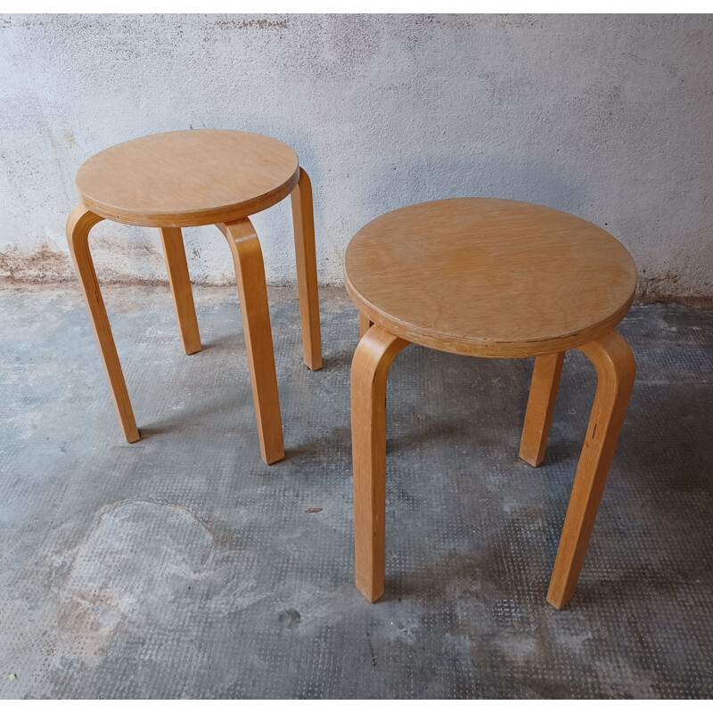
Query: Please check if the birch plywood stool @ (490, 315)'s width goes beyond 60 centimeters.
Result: no
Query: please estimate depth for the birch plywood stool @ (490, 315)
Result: 111.4 centimeters
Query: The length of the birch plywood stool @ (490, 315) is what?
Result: 49.0 centimeters
